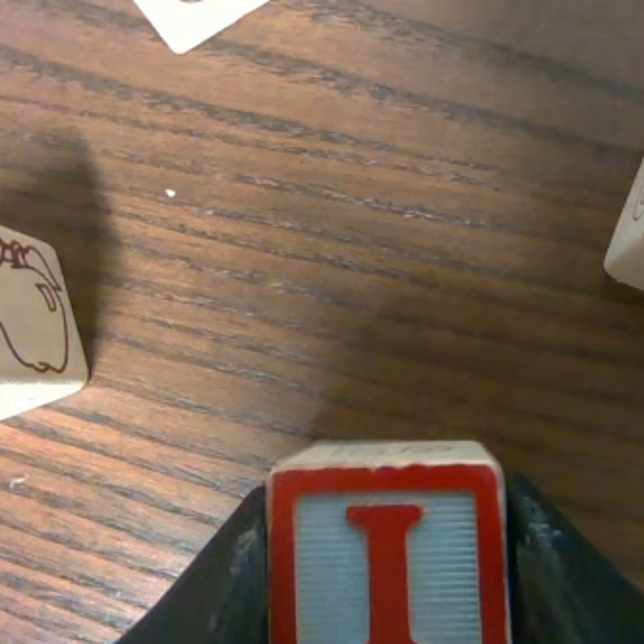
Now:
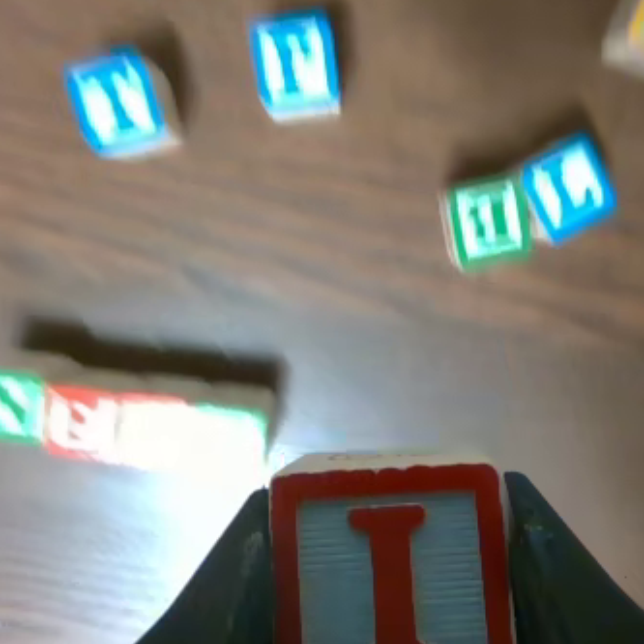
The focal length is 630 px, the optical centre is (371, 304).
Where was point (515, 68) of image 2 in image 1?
out of view
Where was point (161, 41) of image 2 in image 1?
out of view
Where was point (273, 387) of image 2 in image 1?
out of view
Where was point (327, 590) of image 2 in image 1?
moved
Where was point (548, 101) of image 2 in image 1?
out of view
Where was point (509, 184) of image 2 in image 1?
out of view
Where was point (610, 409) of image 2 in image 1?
out of view
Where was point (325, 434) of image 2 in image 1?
out of view
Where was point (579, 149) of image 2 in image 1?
out of view
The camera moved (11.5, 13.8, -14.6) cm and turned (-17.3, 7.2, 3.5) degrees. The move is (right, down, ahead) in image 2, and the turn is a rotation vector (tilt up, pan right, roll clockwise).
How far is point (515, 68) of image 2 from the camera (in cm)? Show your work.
In image 1: out of view, so can't triangulate
Depth ~ 26.9 cm
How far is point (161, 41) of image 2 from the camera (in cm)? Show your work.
In image 1: out of view, so can't triangulate
Depth ~ 26.4 cm
